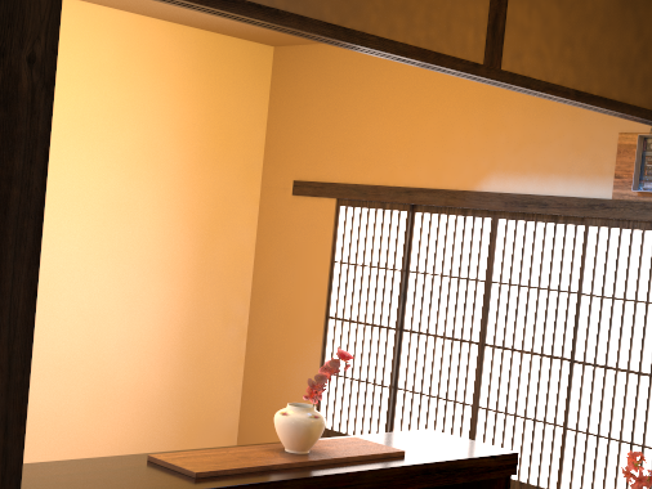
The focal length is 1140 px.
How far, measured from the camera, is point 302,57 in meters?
8.09

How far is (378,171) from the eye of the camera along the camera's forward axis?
24.6 feet

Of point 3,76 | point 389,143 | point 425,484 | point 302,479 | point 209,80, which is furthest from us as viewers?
point 209,80

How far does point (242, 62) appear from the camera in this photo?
320 inches

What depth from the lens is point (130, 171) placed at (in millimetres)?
7556

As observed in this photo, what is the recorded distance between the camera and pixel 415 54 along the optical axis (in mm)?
4150

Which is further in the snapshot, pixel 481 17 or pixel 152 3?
pixel 152 3

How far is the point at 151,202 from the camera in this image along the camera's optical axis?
7687mm

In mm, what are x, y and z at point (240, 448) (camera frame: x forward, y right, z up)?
(4065, -306, -730)

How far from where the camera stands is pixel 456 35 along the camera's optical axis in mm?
4308

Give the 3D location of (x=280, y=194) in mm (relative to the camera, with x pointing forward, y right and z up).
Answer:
(8181, -327, 353)

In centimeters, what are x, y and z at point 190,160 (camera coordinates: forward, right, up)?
(788, -93, 58)

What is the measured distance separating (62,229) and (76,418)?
4.07 feet

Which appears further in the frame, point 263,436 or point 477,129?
point 263,436

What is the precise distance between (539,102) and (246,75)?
241 centimetres

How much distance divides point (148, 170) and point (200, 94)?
670 mm

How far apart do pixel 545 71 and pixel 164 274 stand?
3803 mm

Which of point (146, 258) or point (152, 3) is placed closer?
point (152, 3)

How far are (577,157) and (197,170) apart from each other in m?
2.77

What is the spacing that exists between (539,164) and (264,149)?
2.43 metres

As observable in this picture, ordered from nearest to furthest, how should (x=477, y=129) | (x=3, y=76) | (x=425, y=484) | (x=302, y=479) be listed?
(x=3, y=76)
(x=302, y=479)
(x=425, y=484)
(x=477, y=129)

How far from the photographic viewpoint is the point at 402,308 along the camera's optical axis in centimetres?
733

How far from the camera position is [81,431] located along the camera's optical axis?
745cm
